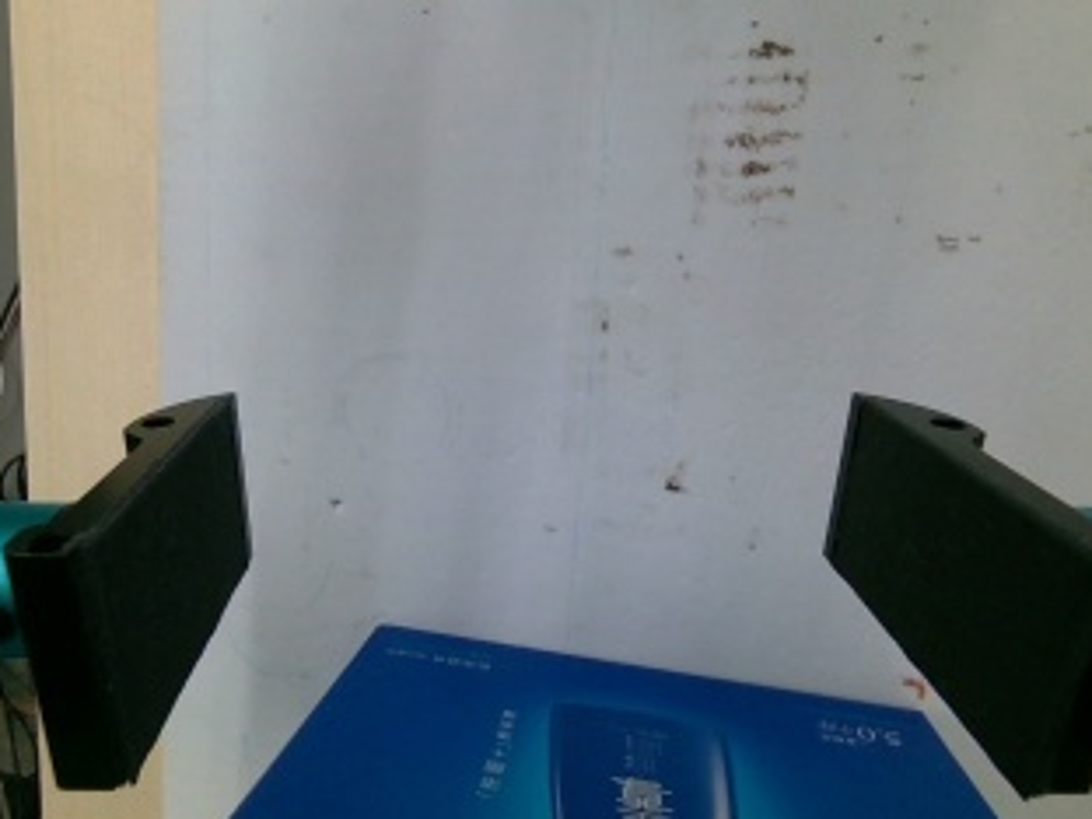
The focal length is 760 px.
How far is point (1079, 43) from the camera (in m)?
0.280
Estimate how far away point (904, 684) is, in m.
0.326
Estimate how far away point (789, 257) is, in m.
0.309
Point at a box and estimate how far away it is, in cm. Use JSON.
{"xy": [607, 750], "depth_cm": 27.7}
